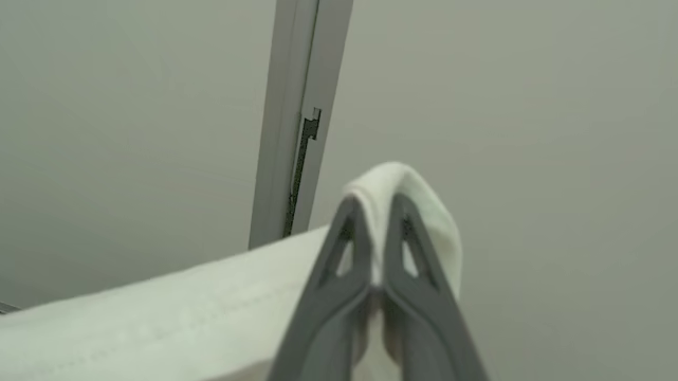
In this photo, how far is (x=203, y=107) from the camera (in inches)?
20.12

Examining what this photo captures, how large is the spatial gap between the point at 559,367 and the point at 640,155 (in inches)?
10.06

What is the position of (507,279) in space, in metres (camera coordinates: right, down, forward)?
(0.170, 0.090, 0.512)

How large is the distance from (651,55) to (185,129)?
425 mm

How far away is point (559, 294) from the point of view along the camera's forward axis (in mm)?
504

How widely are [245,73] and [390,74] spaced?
0.447ft

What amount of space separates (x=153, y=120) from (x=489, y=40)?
333 millimetres

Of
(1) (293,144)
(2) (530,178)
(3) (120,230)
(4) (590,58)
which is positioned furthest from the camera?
(3) (120,230)

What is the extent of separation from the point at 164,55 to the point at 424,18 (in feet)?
0.81

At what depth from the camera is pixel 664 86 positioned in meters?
0.39

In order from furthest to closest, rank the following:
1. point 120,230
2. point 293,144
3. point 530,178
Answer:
point 120,230 > point 293,144 > point 530,178

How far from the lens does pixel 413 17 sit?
0.42 meters

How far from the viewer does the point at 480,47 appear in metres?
0.42

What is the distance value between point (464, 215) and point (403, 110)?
119 mm

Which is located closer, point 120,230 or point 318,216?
point 318,216

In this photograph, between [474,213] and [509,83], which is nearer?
[509,83]

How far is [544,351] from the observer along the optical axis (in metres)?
0.54

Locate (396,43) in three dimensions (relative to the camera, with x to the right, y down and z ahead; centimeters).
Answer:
(4.8, -12.6, 43.6)

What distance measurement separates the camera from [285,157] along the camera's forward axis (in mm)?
519

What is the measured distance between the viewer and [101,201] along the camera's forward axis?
1.957 ft

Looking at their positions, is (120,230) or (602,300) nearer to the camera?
(602,300)

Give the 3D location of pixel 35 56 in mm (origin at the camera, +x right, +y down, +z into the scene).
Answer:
(-300, -133, 530)

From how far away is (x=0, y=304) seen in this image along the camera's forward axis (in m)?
0.71
